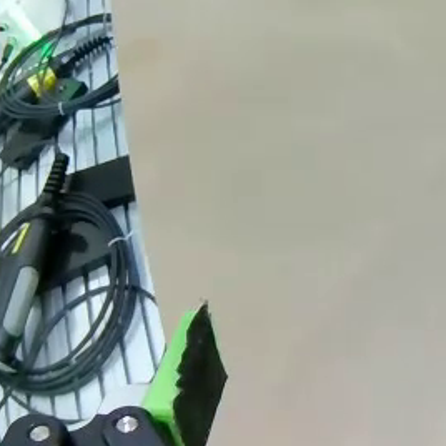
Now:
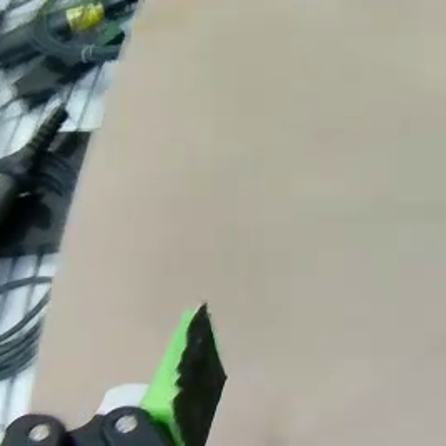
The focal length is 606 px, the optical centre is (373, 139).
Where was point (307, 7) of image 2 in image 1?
[251, 17]
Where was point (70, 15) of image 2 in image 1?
[31, 82]
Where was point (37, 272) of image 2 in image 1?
[88, 288]
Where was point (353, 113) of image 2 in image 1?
[315, 77]
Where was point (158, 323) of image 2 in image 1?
[237, 243]
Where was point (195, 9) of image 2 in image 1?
[164, 41]
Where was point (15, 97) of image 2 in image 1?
[7, 164]
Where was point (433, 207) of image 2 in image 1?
[390, 116]
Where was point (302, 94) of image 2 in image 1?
[273, 75]
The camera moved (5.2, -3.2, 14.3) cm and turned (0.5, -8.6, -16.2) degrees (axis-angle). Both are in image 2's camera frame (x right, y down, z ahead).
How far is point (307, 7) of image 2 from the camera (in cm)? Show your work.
Same point in image 1: (251, 17)
Lens distortion: small
Without the rotation = (251, 17) rotated by (-0.5, 8.6, 16.2) degrees = (380, 8)
Parallax in x = 380 - 307 = 73 px
Pixels from centre = 380 - 373 = 7 px
Depth = (focal length * move right - pixels from centre * move ahead) / parallax = (606 * 5.2 - 7 * 14.3) / 73 = (3151.2 - 100.1) / 73 = 3051.1 / 73 = 41.8 cm
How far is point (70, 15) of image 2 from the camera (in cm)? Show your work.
Same point in image 1: (31, 82)
Lens distortion: too large to triangulate
Depth ≈ 68.5 cm
